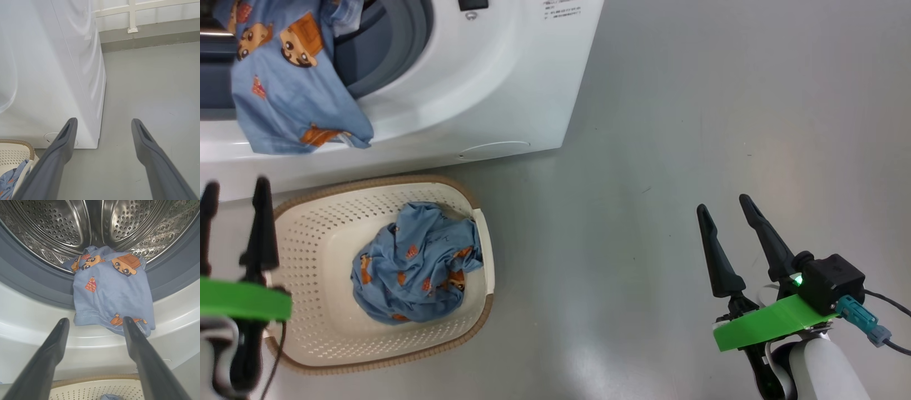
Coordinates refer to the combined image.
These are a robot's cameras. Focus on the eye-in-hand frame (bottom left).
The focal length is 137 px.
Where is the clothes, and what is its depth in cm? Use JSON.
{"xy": [113, 294], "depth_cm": 17.2}
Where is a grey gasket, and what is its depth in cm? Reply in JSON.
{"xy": [5, 263], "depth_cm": 13.9}
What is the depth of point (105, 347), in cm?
24.3
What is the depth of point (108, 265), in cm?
18.7
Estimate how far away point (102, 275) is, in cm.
17.8
